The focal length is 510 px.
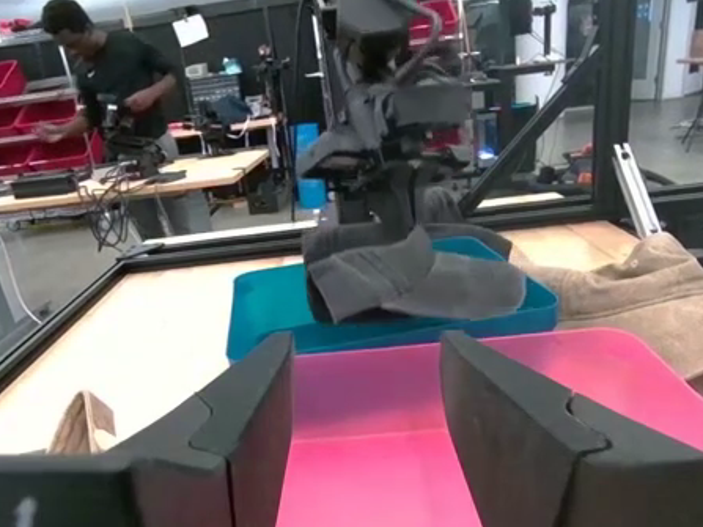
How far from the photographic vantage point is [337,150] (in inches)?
16.02

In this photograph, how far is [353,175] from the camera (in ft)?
1.390

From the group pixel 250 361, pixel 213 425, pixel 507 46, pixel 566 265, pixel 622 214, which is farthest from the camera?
pixel 507 46

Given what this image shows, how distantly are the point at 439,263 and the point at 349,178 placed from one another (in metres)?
0.110

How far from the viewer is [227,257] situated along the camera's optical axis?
80.2 centimetres

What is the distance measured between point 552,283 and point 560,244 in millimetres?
242

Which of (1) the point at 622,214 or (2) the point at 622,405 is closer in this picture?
(2) the point at 622,405

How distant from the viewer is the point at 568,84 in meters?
0.706

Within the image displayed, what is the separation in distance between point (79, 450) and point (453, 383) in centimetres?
31.3

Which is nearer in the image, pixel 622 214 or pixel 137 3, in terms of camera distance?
pixel 622 214

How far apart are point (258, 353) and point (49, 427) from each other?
1.433 ft

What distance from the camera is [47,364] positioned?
537 mm

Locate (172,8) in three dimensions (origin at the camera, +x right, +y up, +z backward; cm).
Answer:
(-168.3, 238.4, -467.0)

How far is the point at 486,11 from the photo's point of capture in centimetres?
366.4

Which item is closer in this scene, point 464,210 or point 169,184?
point 464,210

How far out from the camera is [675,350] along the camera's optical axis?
387mm

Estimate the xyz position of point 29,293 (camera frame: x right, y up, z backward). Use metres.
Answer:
(-2.156, -0.199, -3.259)

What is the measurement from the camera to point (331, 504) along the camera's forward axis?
0.320m

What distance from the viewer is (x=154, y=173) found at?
2273 mm

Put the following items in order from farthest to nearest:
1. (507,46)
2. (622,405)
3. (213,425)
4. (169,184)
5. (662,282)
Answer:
1. (507,46)
2. (169,184)
3. (662,282)
4. (622,405)
5. (213,425)

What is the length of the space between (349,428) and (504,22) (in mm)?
3925

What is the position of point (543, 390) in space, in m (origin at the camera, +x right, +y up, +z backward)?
(0.028, -0.019, -0.077)

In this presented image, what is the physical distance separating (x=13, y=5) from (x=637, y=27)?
546.9cm
